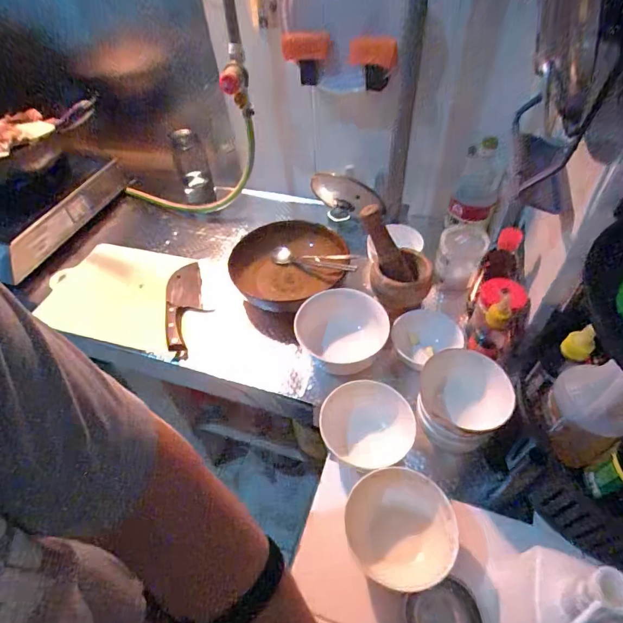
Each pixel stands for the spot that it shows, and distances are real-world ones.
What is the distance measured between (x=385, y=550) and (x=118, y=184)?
39.40 inches

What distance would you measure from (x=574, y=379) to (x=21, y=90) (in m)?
1.121

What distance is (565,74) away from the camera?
1.358ft

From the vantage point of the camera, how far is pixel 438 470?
567mm

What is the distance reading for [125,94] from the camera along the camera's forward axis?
871mm

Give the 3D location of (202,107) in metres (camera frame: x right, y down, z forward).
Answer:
(-0.223, -0.419, 0.830)

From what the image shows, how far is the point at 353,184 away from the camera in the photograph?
81.4cm

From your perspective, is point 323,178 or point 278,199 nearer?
point 323,178

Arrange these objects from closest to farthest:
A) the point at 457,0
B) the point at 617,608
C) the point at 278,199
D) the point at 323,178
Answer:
1. the point at 617,608
2. the point at 457,0
3. the point at 323,178
4. the point at 278,199

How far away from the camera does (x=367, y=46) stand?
0.601m

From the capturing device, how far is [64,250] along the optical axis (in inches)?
33.24

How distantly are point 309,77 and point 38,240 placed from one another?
1.964 ft

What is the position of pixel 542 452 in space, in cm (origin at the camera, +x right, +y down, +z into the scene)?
(28.3, 17.3, 49.7)

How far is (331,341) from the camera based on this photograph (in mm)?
686

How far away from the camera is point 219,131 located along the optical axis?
88.5cm

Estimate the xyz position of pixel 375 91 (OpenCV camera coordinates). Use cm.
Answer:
(11.4, -39.0, 71.7)

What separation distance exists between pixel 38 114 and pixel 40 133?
6.0 centimetres

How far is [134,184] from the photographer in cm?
101.8

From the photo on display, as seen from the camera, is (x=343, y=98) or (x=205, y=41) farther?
(x=343, y=98)

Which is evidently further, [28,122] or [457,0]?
[28,122]

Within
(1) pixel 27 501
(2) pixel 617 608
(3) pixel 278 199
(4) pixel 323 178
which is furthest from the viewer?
(3) pixel 278 199

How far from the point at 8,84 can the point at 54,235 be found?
0.342m

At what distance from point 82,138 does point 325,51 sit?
2.224ft
